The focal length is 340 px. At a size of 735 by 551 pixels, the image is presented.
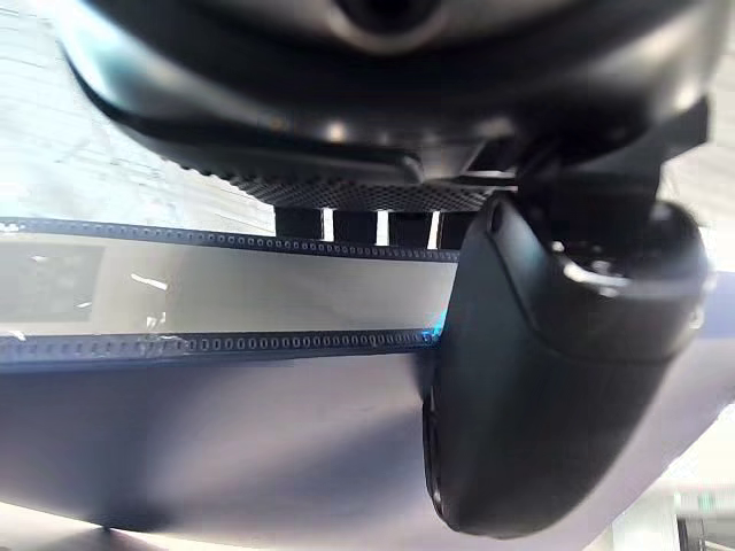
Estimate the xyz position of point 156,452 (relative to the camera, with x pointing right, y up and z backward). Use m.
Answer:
(-0.056, -0.040, -0.085)

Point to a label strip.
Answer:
[207,303]

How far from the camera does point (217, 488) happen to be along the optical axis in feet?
0.34

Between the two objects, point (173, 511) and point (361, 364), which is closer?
point (361, 364)

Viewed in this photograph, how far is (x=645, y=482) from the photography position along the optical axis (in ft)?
0.50

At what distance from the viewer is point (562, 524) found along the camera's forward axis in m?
0.16

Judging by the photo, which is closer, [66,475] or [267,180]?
[267,180]

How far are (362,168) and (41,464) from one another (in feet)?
0.35

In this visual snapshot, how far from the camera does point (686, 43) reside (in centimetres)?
3.7

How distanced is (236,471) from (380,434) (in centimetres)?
4.5

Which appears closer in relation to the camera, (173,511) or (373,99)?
(373,99)

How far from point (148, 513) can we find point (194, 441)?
0.04m

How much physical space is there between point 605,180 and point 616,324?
0.02m

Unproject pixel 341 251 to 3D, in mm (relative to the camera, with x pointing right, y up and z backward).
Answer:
(-11, 11, -90)

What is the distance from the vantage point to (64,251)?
76mm

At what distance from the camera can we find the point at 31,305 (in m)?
0.07

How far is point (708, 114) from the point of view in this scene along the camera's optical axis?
0.04 m

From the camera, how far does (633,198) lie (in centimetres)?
4.5
